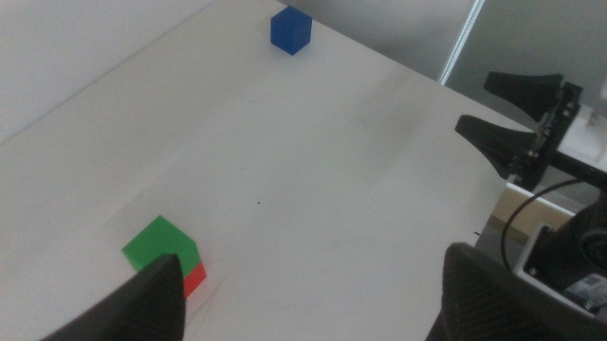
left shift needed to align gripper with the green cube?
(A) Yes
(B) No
(A) Yes
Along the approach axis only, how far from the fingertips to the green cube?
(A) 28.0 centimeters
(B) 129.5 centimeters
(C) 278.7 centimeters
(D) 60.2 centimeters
(A) 28.0 centimeters
